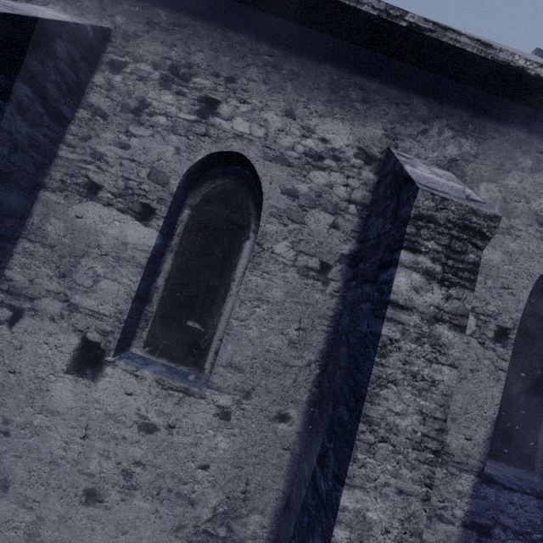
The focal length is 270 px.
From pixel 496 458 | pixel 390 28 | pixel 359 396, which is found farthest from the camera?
pixel 496 458

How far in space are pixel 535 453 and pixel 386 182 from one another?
387cm

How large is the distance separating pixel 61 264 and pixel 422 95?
15.5 ft

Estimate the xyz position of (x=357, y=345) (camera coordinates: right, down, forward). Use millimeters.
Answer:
(748, 645, 2359)

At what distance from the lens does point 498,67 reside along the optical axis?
3039 millimetres

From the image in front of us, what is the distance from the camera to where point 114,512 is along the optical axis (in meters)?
2.79

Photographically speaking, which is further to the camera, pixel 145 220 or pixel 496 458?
pixel 496 458

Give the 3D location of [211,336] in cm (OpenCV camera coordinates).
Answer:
(-74, 81, 338)

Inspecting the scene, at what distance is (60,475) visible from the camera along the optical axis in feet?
9.19

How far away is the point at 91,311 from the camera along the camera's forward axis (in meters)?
2.97

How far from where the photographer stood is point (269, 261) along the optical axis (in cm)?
311

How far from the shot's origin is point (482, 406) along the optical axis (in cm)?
307

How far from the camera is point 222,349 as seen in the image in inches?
118

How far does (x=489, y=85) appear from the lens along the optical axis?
332 centimetres

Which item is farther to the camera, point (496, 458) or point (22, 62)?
point (496, 458)

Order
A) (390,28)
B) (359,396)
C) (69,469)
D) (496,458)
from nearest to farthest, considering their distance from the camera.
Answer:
(359,396) < (69,469) < (390,28) < (496,458)

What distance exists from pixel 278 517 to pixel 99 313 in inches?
114

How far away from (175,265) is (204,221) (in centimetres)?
67

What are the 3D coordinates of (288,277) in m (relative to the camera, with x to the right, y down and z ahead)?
(0.19, 0.06, 3.11)

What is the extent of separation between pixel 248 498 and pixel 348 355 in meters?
1.92

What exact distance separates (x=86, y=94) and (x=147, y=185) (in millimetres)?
1325

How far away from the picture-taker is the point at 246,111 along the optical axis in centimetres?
327
